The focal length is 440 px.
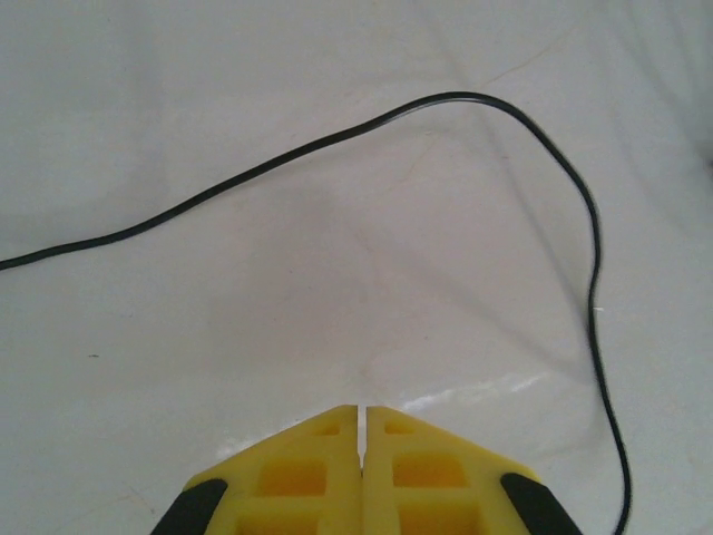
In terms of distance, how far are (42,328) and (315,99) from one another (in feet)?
0.350

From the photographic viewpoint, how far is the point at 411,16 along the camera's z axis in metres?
0.137

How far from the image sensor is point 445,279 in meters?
0.147

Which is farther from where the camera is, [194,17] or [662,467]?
[662,467]

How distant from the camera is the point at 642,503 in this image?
0.168 meters

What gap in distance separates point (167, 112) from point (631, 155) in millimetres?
155

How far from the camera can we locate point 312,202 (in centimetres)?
13.8

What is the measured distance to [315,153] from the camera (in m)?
0.136

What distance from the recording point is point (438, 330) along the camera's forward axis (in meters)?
0.148

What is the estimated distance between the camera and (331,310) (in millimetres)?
142

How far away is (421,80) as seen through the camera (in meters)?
0.140

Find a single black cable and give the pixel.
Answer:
(468, 96)

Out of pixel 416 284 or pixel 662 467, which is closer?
pixel 416 284

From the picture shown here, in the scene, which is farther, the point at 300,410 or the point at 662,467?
the point at 662,467

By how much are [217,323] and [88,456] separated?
57mm

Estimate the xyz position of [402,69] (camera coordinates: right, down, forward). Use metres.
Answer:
(0.014, -0.063, 0.138)

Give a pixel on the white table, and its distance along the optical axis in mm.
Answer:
(257,333), 139 mm

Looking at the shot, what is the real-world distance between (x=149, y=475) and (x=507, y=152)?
0.514 ft

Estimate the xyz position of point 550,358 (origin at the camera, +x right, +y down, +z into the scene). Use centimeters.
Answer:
(6.9, 3.3, 15.6)
